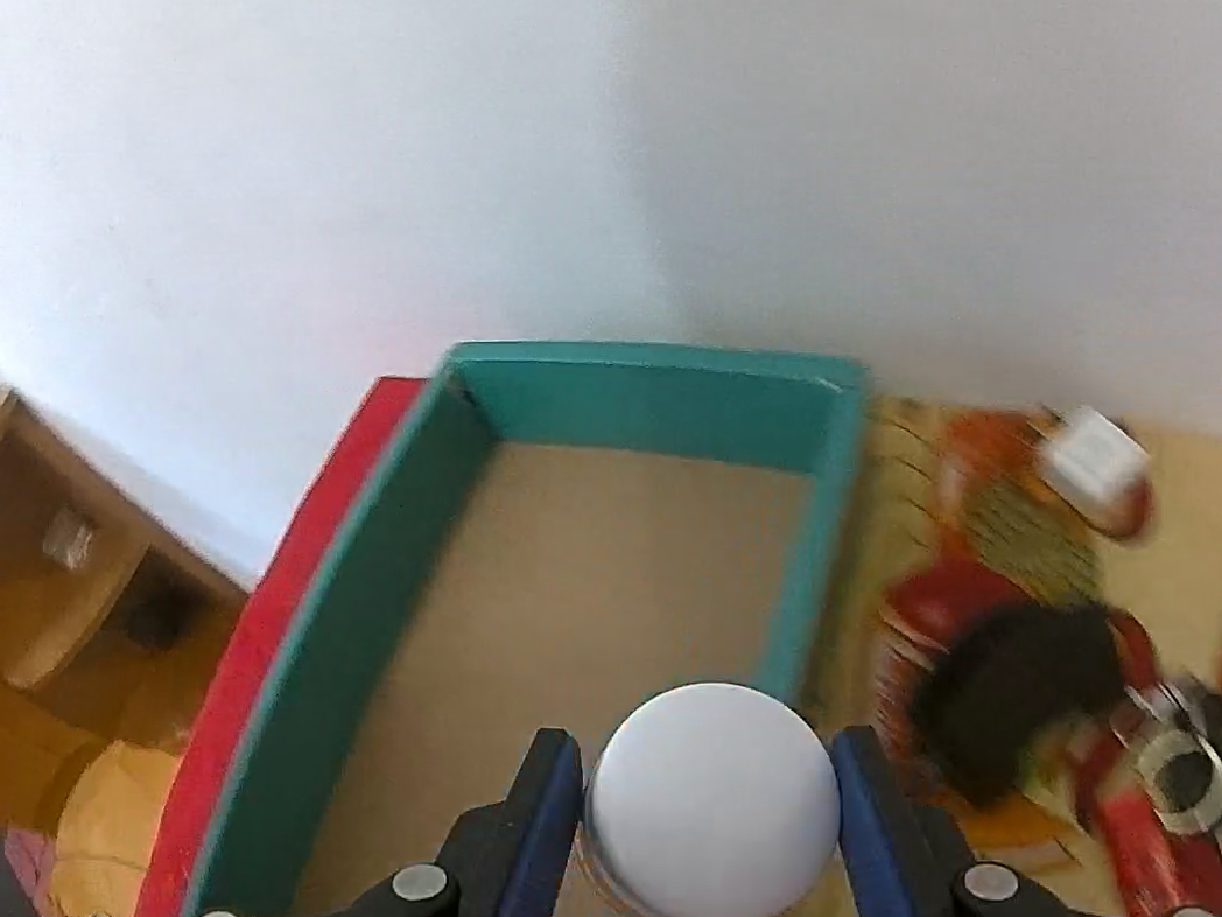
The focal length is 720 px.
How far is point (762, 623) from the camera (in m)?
0.263
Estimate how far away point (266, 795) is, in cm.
23.3
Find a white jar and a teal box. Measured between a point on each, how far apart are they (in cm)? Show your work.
White jar: pixel (713, 805), depth ≈ 10.1 cm
Teal box: pixel (809, 583), depth ≈ 20.7 cm
Difference across the image ≈ 4.2 cm
Depth difference = 20.7 − 10.1 = 10.6 cm
Total distance = √(difference across the image² + depth difference²) = √(4.2² + 10.6²) = 11.4 cm
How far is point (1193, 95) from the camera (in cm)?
14.0
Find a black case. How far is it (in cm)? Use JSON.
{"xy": [1019, 700], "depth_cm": 19.3}
